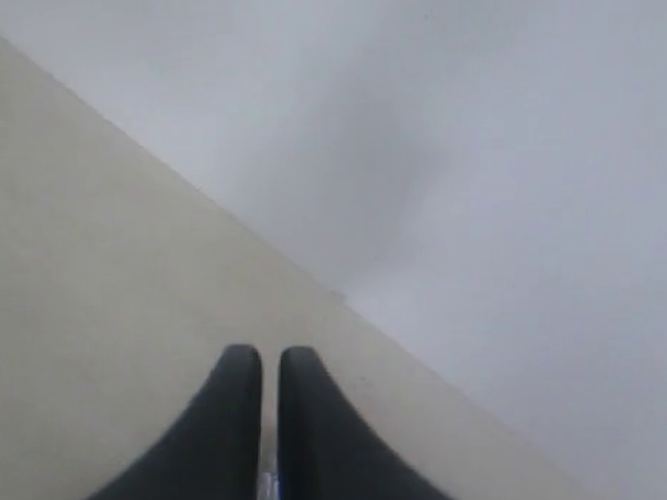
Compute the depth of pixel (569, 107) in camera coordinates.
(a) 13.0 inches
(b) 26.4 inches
b

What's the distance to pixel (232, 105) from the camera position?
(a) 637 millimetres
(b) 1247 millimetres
a

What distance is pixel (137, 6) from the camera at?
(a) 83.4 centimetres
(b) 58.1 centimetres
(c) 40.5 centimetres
b

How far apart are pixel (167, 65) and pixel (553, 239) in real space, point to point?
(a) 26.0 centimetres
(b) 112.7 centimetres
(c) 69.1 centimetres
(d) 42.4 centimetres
d

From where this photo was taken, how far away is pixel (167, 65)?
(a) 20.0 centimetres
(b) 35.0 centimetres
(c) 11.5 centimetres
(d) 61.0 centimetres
d

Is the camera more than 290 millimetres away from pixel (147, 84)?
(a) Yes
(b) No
a

